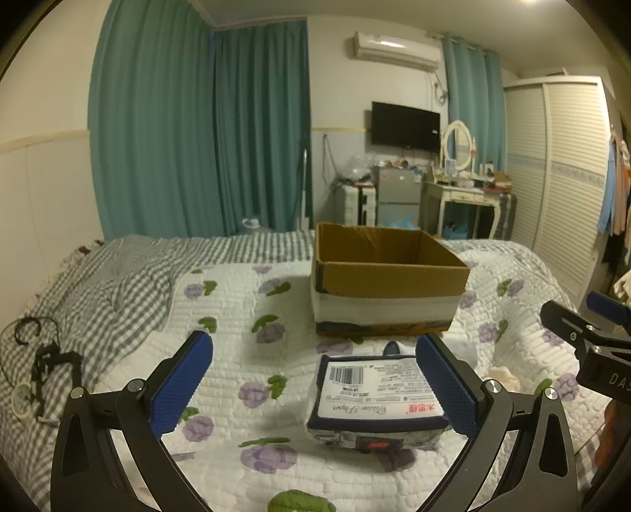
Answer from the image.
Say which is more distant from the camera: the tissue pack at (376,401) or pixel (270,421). pixel (270,421)
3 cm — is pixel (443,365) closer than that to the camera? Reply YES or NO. NO
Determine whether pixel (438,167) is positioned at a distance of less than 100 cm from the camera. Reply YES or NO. NO
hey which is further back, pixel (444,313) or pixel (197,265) pixel (197,265)
